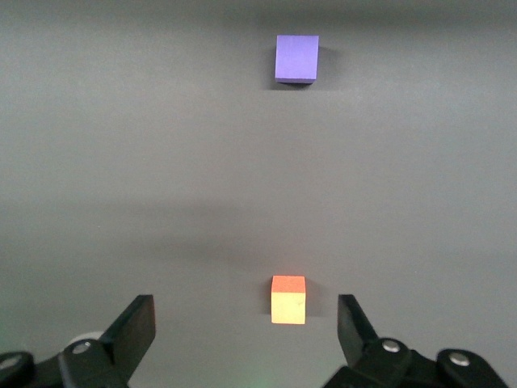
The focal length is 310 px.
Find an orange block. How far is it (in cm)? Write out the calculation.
Location: (287, 288)
Edges: (288, 276), (288, 323)
Apparent span = 323 - 276 = 47 px
Actual span: about 8.5 cm
Distance from the camera = focal length * actual span / apparent span = 310 * 8.5 / 47 = 56.1 cm
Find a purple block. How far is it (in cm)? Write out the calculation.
Location: (296, 50)
Edges: (276, 59), (317, 59)
Apparent span = 317 - 276 = 41 px
Actual span: about 5.9 cm
Distance from the camera = focal length * actual span / apparent span = 310 * 5.9 / 41 = 44.6 cm
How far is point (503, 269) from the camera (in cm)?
55.9
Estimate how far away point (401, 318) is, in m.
0.60
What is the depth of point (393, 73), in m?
0.50
